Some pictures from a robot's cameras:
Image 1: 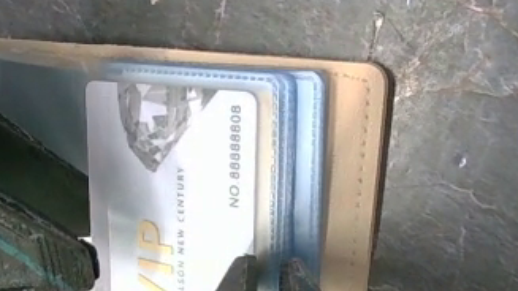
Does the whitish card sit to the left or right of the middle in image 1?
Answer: left
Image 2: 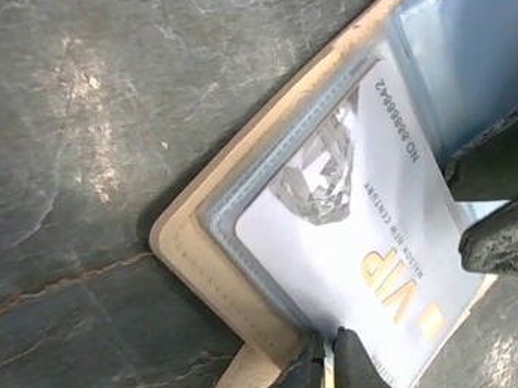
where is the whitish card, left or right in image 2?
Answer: right
